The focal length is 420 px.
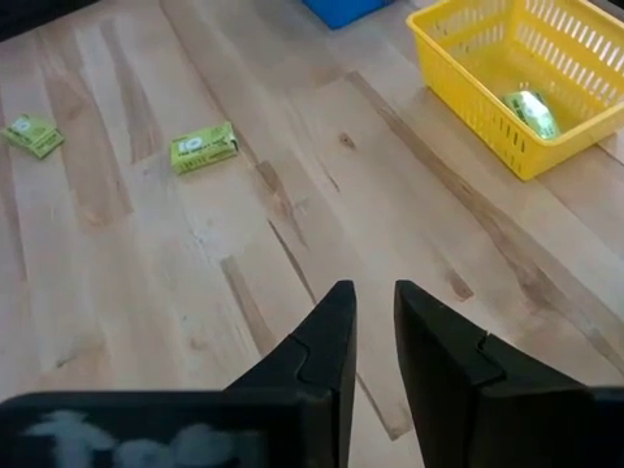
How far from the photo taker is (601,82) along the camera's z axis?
289mm

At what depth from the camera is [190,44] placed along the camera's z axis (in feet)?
1.436

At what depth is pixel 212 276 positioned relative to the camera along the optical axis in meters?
0.295

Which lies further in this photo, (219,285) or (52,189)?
(52,189)

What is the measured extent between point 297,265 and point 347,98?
160 mm

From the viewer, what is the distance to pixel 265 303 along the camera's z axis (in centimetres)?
27.6

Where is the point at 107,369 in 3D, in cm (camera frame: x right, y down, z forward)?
(-12.8, 8.6, 27.5)

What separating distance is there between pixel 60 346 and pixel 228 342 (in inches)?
4.57

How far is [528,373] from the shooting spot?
0.200 feet

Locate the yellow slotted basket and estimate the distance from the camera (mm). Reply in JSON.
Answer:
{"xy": [580, 52], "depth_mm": 296}

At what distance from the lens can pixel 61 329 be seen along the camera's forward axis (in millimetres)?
297

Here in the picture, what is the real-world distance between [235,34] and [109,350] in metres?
0.321

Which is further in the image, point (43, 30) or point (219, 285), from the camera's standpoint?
point (43, 30)

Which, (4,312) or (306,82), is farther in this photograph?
(306,82)

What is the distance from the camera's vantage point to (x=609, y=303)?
23.3cm

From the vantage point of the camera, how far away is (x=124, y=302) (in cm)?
29.8

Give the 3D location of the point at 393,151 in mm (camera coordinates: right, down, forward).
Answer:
(63, -63, 319)

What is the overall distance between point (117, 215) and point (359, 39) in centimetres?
26.3
